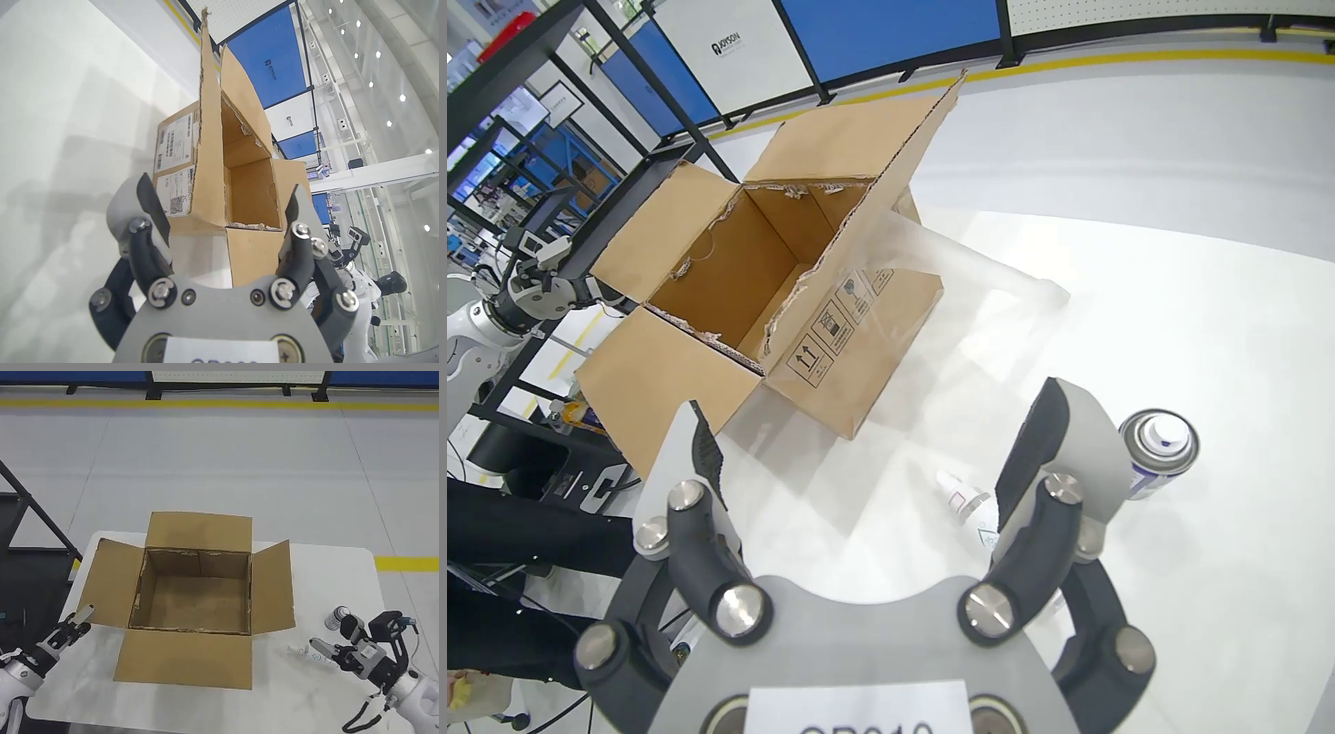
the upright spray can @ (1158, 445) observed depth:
18.7 cm
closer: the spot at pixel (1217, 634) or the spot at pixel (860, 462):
the spot at pixel (1217, 634)
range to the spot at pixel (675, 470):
8.8 cm
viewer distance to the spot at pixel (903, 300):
36.8 cm
